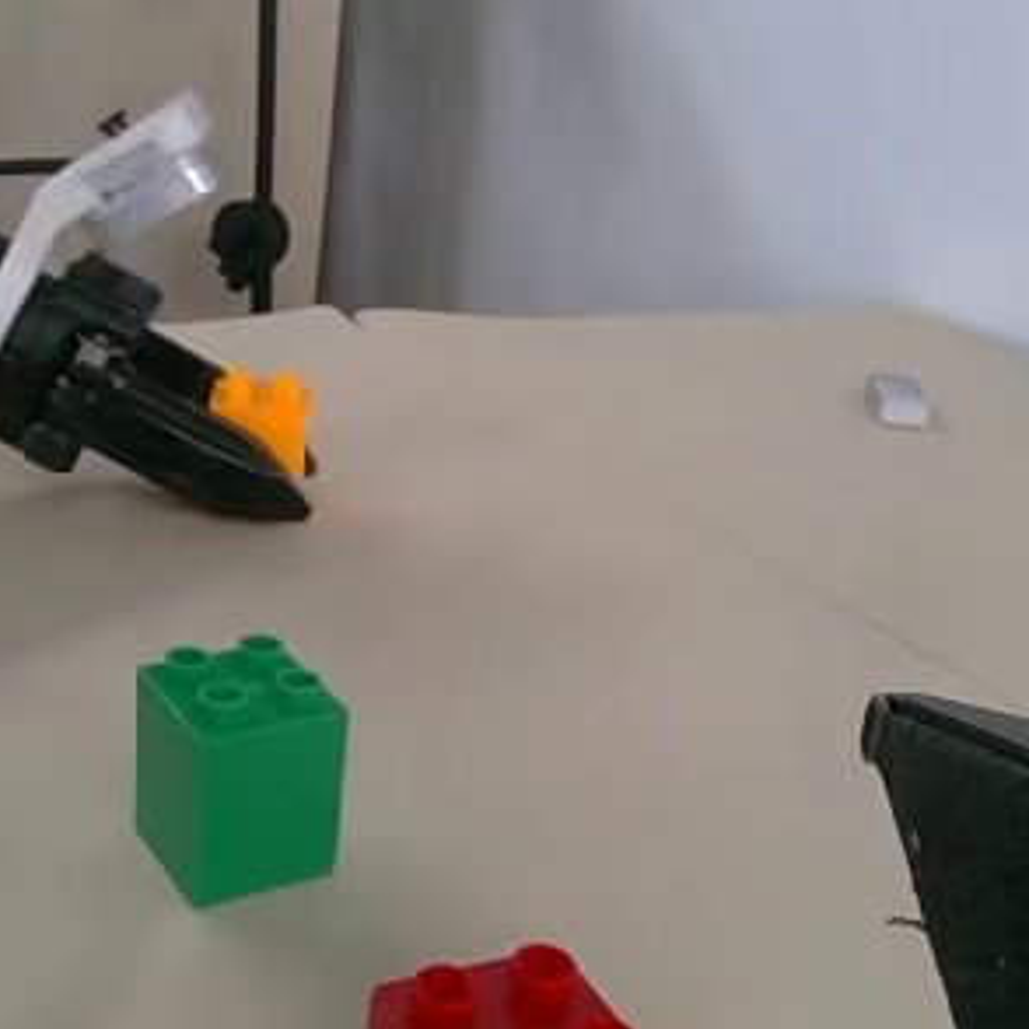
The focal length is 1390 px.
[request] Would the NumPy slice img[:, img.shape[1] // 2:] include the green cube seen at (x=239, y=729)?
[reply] no
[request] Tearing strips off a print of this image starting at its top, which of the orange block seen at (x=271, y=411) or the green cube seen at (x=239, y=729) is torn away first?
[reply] the orange block
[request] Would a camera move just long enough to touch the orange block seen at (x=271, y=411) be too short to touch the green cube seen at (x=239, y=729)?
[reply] no
